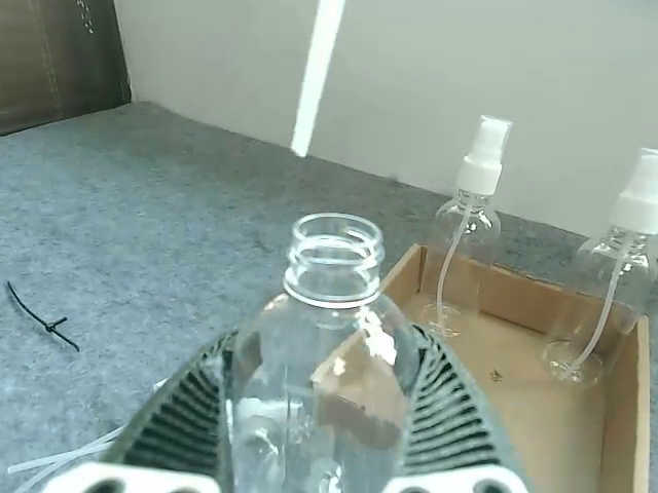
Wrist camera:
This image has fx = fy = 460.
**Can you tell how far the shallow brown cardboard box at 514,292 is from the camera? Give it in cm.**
32.4 cm.

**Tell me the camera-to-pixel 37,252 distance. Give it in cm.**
38.7 cm.

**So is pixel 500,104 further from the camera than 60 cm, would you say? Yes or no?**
No.

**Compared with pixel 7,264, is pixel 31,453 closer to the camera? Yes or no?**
Yes.

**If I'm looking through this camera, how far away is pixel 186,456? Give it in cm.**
8.2 cm.

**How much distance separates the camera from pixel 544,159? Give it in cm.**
43.4 cm.

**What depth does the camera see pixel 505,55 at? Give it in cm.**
41.3 cm.

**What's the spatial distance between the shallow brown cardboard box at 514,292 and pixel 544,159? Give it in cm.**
17.2 cm.

